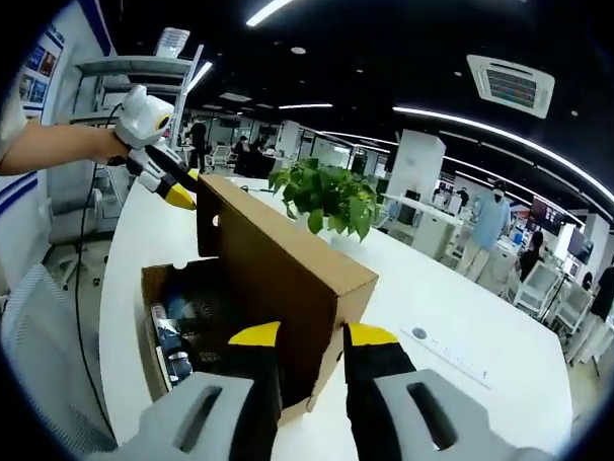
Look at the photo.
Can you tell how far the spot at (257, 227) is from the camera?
16.3 centimetres
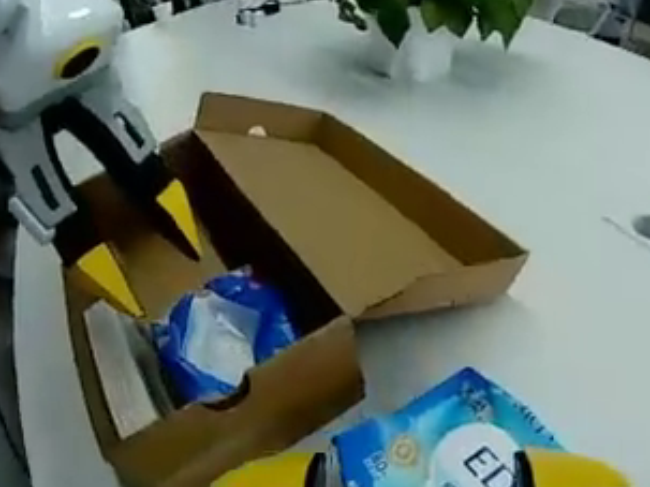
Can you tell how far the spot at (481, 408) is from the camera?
23.5 centimetres
